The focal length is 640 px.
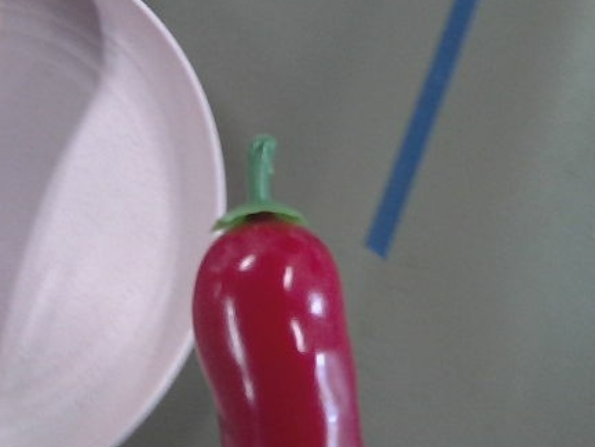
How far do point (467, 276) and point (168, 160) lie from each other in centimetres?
13.1

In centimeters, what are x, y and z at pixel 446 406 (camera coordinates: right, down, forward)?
(5.8, 7.1, 25.6)

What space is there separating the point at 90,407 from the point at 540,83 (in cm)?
22.7

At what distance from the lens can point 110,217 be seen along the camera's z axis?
10.35 inches

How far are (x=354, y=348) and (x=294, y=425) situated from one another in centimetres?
15.0

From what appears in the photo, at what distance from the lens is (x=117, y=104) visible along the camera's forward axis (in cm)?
27.1

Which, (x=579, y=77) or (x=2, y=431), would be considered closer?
(x=2, y=431)

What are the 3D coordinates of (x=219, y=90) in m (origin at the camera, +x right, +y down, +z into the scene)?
(-0.034, -0.058, 0.277)

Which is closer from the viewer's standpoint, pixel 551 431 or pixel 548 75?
pixel 551 431

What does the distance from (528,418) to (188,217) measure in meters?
0.154

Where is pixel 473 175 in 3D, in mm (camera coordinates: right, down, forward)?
(73, -20, 273)

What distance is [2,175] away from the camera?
0.867 feet

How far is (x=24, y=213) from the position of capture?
26.2 centimetres

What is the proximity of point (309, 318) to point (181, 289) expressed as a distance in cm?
14.6

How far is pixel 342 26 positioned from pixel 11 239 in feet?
0.553

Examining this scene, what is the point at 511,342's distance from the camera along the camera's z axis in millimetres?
261

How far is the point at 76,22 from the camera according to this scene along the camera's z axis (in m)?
0.269

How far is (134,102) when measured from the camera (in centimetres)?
27.0

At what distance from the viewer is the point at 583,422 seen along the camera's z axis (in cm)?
25.6

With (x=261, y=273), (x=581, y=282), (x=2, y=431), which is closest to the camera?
(x=261, y=273)

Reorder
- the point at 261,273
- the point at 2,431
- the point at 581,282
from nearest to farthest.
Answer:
the point at 261,273, the point at 2,431, the point at 581,282

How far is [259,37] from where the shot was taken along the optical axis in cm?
28.2

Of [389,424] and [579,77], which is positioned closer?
[389,424]
